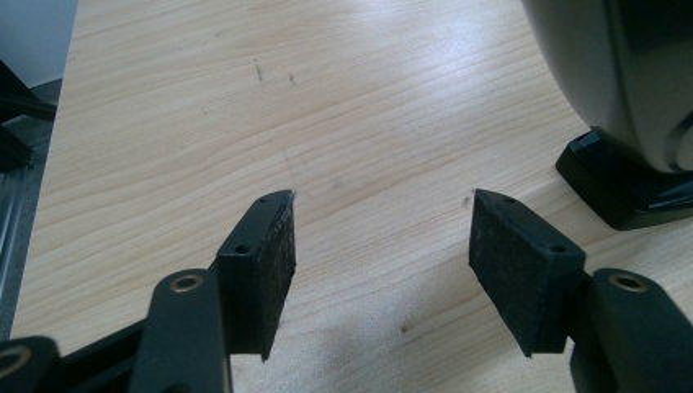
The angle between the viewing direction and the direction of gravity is 36°.
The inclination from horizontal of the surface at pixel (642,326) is 32°.
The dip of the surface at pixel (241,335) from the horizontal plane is 52°.
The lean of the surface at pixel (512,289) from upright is 7°.
